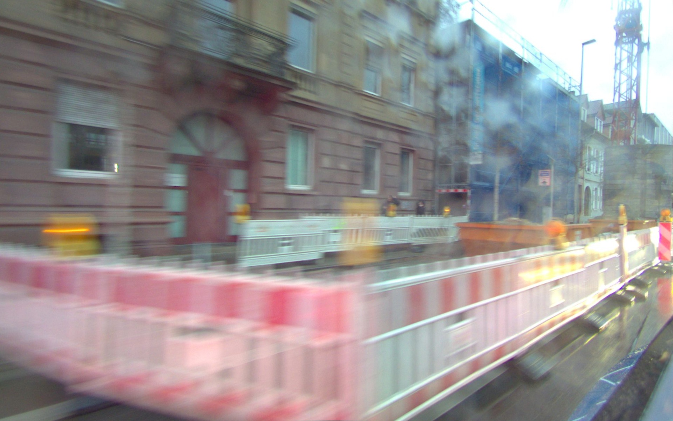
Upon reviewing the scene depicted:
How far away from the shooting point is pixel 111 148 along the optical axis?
7782 millimetres

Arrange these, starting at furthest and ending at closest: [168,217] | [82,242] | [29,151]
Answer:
[168,217]
[29,151]
[82,242]

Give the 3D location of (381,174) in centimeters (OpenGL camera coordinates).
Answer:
(189, 120, -1339)

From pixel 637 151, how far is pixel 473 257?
18524mm

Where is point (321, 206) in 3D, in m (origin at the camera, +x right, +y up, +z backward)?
(-0.34, -0.01, -11.22)

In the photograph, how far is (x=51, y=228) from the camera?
6.82 meters

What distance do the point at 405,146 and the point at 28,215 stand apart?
11877 mm

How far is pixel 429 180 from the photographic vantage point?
599 inches

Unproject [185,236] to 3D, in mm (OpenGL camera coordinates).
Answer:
(-3876, -765, -9231)

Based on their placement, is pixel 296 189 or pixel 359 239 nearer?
pixel 359 239

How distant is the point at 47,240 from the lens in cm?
676

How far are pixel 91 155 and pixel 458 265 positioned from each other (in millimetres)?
12367

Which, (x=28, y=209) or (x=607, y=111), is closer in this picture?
(x=28, y=209)

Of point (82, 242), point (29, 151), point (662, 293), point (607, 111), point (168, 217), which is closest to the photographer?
point (82, 242)

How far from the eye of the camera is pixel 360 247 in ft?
31.3

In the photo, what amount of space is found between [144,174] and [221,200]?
2.32 metres

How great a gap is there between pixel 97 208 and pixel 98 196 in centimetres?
24

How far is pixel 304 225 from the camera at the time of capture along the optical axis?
7773 millimetres

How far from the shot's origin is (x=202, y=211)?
9.52 meters

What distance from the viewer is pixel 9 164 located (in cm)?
642

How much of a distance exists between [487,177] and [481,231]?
1299 centimetres

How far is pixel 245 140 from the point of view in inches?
404

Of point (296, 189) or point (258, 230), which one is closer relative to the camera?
point (258, 230)
